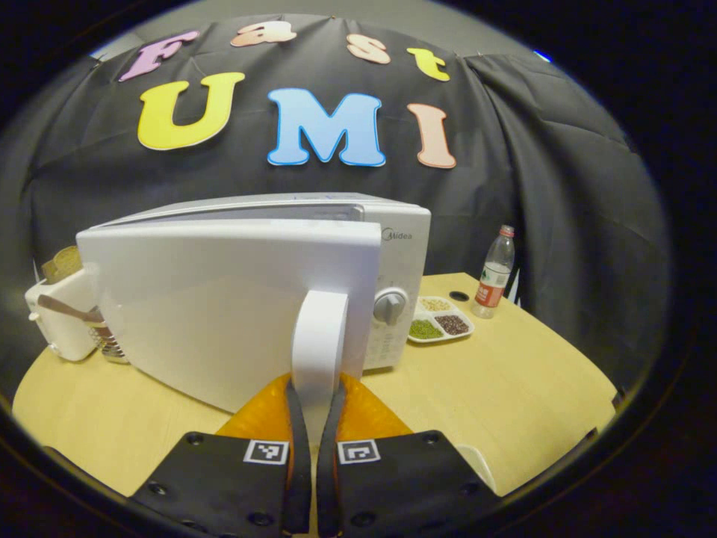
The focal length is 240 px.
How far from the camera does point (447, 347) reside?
0.42 metres

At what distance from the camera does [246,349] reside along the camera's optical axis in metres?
0.15

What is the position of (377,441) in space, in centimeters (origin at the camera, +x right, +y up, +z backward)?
(1.1, -7.2, -6.7)

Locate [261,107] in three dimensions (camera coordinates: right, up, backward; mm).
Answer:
(-258, 558, -518)

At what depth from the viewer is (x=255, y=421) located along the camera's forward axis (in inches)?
3.08

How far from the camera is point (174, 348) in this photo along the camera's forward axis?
0.538 feet

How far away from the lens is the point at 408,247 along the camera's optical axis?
262 mm

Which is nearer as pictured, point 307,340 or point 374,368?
point 307,340

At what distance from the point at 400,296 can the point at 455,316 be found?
29.4 centimetres

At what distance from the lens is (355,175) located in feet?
2.30

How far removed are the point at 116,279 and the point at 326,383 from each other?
0.22 meters

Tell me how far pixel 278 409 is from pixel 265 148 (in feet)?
2.34

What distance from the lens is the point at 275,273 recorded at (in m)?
0.12

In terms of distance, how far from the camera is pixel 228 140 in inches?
20.35

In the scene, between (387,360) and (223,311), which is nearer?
(223,311)

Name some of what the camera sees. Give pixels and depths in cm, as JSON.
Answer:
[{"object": "white boxy microwave oven", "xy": [392, 254], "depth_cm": 25.9}]

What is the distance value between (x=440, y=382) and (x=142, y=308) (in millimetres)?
413

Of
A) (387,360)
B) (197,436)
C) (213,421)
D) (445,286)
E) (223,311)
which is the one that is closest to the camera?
(197,436)
